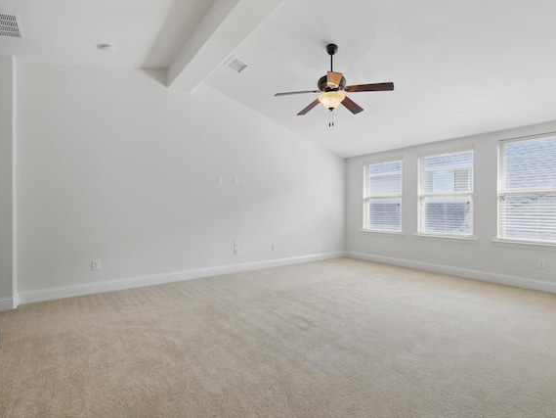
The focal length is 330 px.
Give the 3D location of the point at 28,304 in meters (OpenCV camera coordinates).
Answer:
(-2.89, 1.11, 3.79)

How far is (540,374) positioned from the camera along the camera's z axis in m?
2.22

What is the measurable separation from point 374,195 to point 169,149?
4100 millimetres

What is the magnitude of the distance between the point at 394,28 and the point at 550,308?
341cm

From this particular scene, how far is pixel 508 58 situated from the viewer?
3.29 m

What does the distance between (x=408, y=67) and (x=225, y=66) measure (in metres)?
2.35

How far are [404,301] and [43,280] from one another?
14.3 ft

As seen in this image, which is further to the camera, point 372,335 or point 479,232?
point 479,232

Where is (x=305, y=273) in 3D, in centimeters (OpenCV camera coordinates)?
(45, 107, 544)

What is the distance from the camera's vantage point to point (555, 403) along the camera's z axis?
1895 mm

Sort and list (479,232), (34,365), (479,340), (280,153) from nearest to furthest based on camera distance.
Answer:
(34,365)
(479,340)
(479,232)
(280,153)

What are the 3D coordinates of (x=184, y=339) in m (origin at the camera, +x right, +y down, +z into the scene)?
(-0.80, 1.11, 2.81)

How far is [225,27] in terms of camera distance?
3.13 meters

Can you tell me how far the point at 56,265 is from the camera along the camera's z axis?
159 inches

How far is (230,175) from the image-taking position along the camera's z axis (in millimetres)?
5492

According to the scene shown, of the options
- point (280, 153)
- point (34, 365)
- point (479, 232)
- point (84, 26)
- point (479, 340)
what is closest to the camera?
point (34, 365)

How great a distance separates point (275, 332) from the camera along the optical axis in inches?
116

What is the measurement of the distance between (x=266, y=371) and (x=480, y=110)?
13.8 feet

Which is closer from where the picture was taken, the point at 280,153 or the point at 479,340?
the point at 479,340

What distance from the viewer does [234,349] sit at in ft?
8.50

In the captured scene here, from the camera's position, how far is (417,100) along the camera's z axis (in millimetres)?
4395

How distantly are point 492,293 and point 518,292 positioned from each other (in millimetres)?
364

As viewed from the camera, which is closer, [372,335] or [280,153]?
[372,335]
